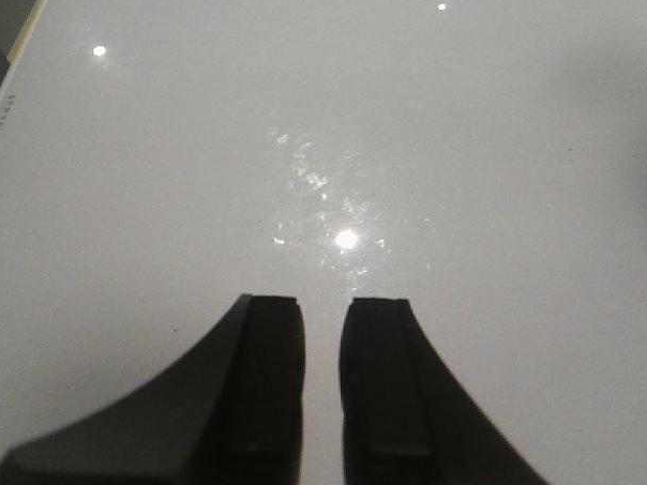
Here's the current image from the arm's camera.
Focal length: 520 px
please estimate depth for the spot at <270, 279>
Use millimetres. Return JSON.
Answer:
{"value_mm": 361}
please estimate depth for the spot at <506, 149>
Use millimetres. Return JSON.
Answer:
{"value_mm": 391}
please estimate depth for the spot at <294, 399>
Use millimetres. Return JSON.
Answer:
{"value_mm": 83}
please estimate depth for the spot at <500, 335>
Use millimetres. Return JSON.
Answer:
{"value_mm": 323}
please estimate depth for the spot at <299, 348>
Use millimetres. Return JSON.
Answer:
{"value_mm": 98}
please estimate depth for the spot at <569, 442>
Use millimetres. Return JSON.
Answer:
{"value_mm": 290}
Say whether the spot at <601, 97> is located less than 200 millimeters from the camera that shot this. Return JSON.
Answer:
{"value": false}
